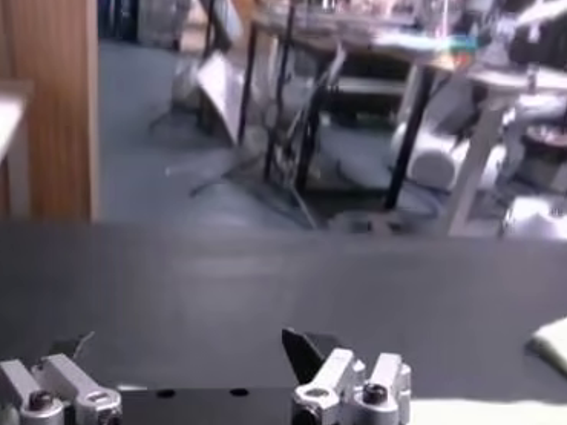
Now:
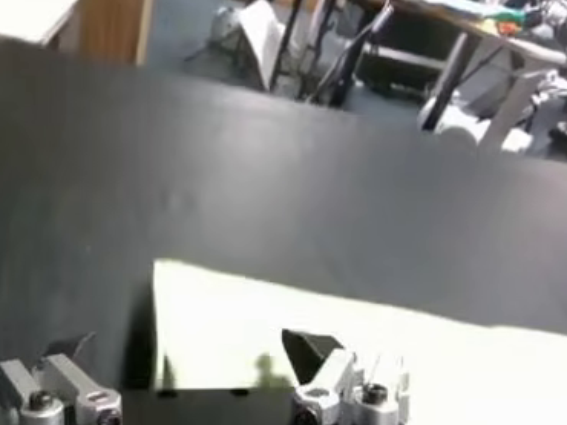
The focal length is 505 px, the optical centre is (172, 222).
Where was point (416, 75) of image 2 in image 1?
[379, 102]
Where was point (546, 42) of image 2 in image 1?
[502, 68]
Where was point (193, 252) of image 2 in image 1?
out of view
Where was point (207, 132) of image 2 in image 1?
[167, 314]
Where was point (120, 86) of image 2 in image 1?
[59, 262]
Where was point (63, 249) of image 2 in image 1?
out of view
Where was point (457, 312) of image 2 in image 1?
out of view
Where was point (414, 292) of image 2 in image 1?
out of view
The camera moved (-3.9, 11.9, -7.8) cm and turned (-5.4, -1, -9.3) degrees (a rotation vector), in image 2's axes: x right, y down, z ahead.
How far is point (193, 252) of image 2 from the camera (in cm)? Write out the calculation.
Match in image 1: out of view, so can't triangulate
Depth ≈ 32.7 cm
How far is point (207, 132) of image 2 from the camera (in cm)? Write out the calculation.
Match in image 1: (167, 314)
Lens distortion: small
Corrected for the turn = (167, 314) rotated by (5.4, 1, 9.3) degrees = (165, 264)
Disparity in y = 264 − 132 = 132 px
Pixels from centre = 264 − 222 = 42 px
Depth = (focal length × move down − pixels from centre × move ahead) / disparity = (505 × 11.9 − 42 × (-7.8)) / 132 = (6009.5 − (-327.6)) / 132 = 6337.1 / 132 = 48.0 cm
